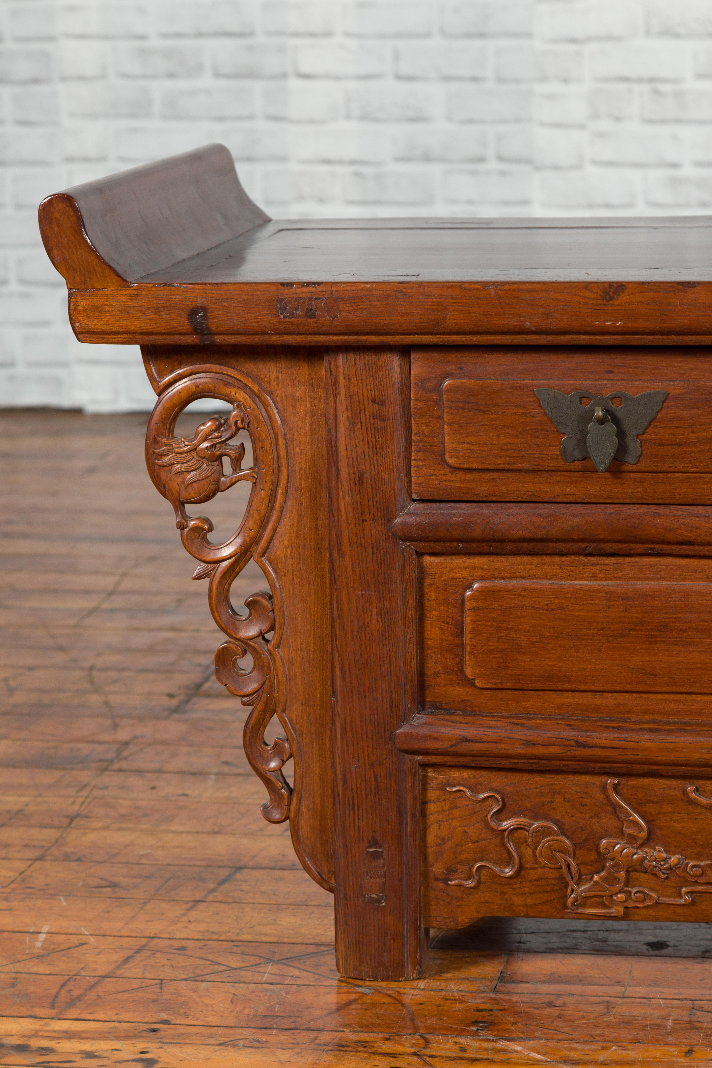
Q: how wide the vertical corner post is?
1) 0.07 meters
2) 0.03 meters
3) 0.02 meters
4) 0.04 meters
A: 1
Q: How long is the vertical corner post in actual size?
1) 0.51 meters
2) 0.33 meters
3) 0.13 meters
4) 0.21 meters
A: 1
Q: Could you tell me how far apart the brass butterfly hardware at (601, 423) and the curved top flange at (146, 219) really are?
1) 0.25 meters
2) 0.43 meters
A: 2
